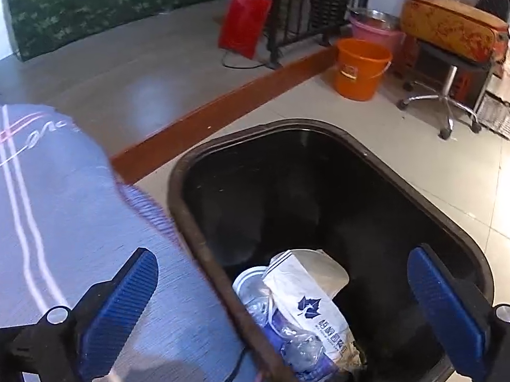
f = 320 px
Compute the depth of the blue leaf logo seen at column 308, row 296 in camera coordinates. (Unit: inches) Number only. 16.1
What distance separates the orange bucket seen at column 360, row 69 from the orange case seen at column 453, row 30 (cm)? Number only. 50.3
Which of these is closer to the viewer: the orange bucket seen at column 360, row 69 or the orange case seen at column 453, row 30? orange case
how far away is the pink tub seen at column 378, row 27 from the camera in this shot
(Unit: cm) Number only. 167.5
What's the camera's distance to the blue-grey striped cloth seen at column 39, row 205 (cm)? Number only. 18.8
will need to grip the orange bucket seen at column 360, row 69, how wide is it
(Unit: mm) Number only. 244
